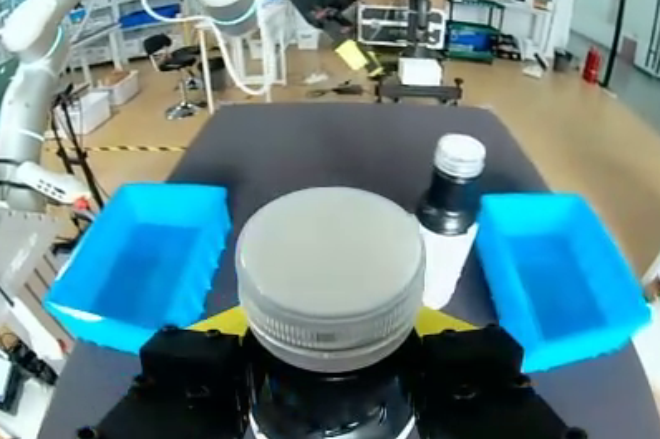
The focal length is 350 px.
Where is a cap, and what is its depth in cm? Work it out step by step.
Position in the image: (330, 257)
Opposite edges: (239, 279), (423, 279)
Size in pixels = 423 - 239 = 184 px
Real size ≈ 4.2 cm
Distance from the camera = focal length * real size / size in pixels = 350 * 4.2 / 184 = 8.0 cm
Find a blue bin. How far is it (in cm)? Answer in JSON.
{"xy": [567, 295], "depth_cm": 36.9}
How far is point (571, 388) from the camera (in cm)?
26.9
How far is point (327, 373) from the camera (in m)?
0.075
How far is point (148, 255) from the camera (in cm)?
41.2
